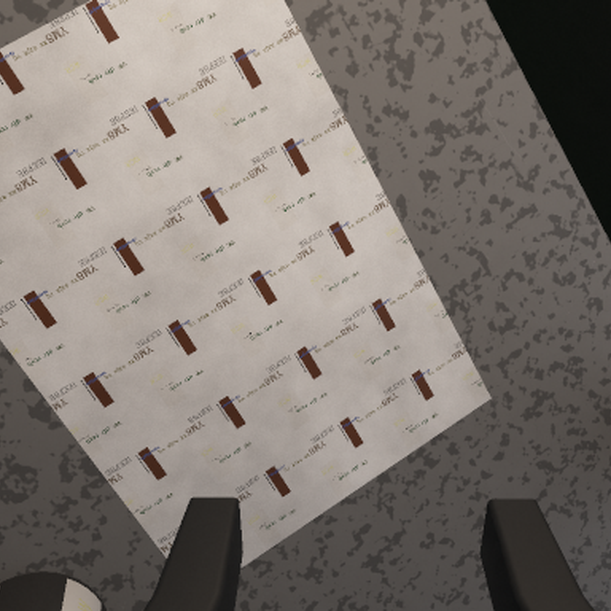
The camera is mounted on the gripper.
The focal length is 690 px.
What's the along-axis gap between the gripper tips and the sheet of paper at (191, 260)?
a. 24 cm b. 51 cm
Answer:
a
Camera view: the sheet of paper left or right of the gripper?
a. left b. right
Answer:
a
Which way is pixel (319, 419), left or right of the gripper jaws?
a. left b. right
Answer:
a
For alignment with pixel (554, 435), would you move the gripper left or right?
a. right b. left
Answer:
a
